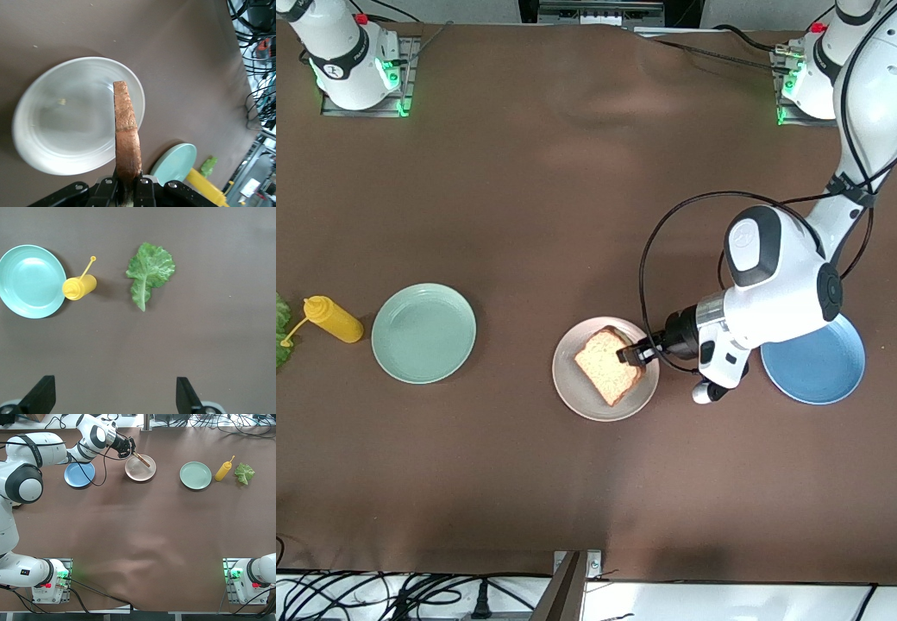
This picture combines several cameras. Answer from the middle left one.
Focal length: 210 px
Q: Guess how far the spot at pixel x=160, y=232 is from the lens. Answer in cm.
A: 53.4 cm.
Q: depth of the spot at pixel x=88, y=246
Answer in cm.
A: 54.5 cm.
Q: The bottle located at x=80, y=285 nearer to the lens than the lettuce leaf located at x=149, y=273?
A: Yep.
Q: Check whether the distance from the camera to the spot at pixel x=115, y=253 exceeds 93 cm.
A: Nope.
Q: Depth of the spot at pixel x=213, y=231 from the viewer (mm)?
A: 530 mm.
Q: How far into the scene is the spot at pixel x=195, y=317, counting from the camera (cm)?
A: 58.3 cm.
